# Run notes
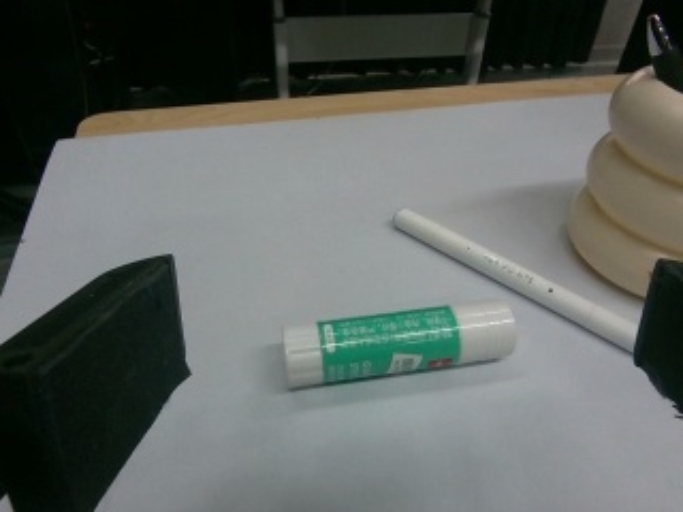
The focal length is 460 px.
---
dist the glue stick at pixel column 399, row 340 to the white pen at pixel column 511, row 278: 0.08 metres.
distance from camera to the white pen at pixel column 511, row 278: 0.23 metres.
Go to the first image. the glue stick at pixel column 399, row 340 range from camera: 0.18 metres.
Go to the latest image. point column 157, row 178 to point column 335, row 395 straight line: 0.21 metres.
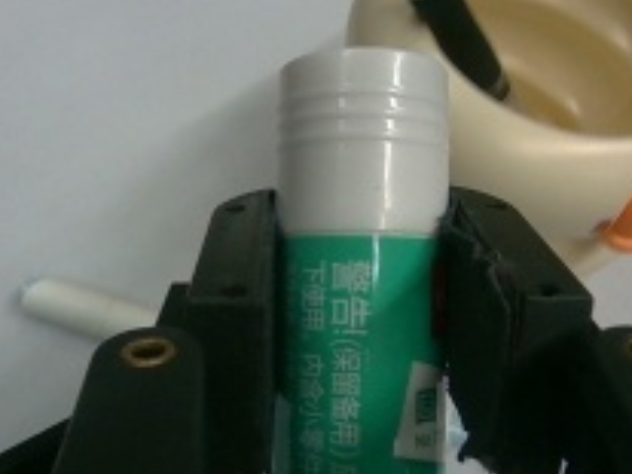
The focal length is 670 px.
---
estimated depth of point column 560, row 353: 0.07 metres.
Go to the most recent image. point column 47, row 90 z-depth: 0.25 metres.
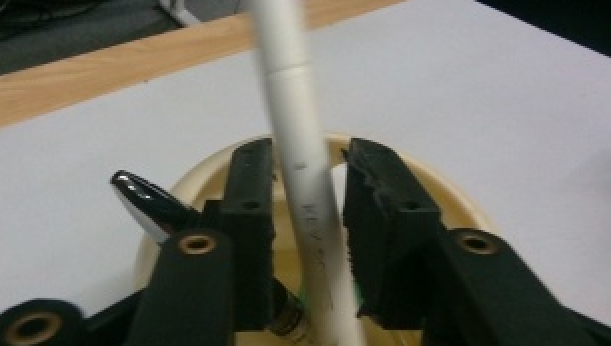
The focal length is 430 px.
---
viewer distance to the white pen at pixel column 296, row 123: 0.10 metres.
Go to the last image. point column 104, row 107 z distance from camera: 0.29 metres.
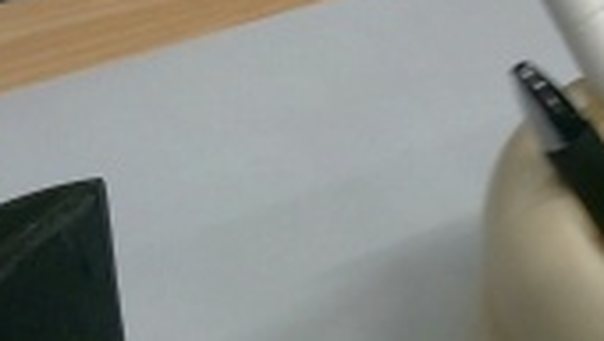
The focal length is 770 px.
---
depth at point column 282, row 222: 0.27 metres.
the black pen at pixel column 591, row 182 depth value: 0.14 metres.
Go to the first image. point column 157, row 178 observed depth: 0.32 metres.
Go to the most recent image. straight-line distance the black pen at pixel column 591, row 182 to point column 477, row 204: 0.13 metres.
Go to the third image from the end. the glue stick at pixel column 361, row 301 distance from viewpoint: 0.08 metres.
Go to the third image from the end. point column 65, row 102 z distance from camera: 0.25 metres.
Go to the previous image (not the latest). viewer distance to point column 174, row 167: 0.26 metres.
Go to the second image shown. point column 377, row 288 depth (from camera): 0.08 metres.
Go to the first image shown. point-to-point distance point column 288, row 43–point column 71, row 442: 1.78 metres.
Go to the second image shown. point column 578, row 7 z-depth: 0.21 metres.
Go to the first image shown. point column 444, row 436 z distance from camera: 0.18 metres.
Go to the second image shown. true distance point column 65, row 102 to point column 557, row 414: 0.23 metres.
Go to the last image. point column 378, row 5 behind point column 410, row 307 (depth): 0.12 metres.
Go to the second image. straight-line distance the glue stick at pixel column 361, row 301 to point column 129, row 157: 0.18 metres.
